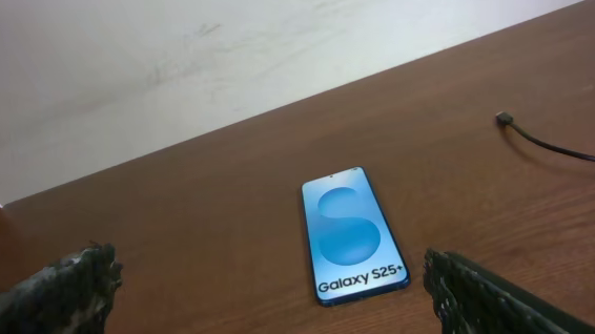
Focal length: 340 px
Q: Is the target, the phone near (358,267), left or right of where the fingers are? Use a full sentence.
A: From the hand's current position, the phone near (358,267) is to the right.
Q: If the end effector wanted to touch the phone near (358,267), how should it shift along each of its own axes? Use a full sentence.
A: The fingertips will meet the phone near (358,267) after a gripper-frame move of 0.067m to the right, 0.145m down and 0.141m forward.
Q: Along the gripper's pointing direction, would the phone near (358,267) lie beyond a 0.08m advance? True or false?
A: true
